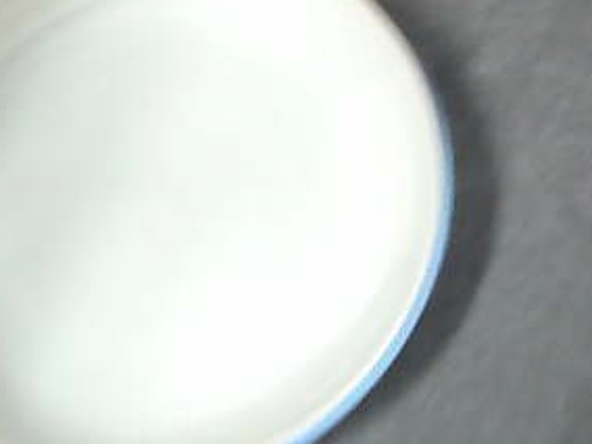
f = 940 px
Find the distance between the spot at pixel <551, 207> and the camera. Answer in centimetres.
31.0cm

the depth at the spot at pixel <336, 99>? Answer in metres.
0.331m

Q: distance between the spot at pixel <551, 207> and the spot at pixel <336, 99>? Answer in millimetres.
79mm

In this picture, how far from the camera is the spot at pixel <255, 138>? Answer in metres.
0.339m

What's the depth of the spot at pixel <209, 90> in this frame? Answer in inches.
13.9in

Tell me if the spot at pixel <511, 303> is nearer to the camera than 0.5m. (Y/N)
Y

